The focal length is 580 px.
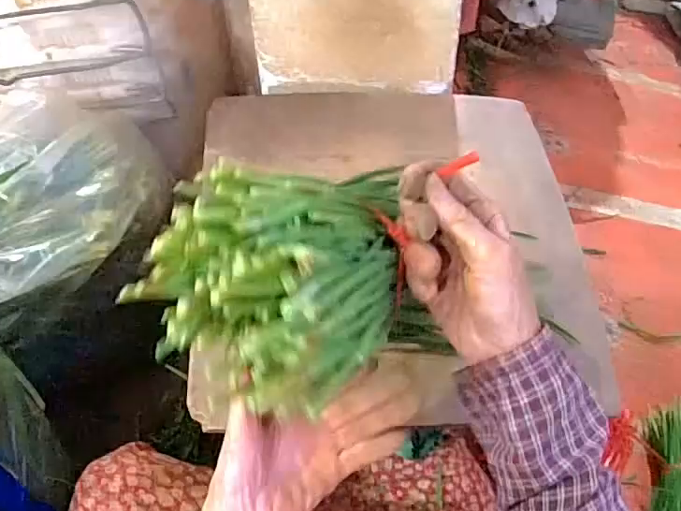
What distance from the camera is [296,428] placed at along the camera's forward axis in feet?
1.278

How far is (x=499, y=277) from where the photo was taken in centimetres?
30.3

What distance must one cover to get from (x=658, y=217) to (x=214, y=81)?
1041mm

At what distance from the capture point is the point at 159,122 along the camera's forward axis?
0.846 meters

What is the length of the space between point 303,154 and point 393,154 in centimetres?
10.8

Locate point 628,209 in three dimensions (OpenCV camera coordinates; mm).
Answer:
(676, -123, 1215)

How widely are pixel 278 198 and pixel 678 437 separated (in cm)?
88.3

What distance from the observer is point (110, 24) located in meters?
0.723

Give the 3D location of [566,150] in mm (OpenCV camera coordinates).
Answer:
(549, -258, 1294)

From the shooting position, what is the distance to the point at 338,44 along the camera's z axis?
0.730 meters

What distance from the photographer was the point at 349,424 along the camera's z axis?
39.1 centimetres

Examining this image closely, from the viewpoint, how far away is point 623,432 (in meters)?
0.862

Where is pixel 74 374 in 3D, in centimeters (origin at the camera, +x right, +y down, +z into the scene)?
(-38.4, 17.1, 76.1)

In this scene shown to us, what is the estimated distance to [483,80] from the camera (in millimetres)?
1403

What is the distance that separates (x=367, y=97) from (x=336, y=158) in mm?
119

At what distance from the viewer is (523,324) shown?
31.2 cm
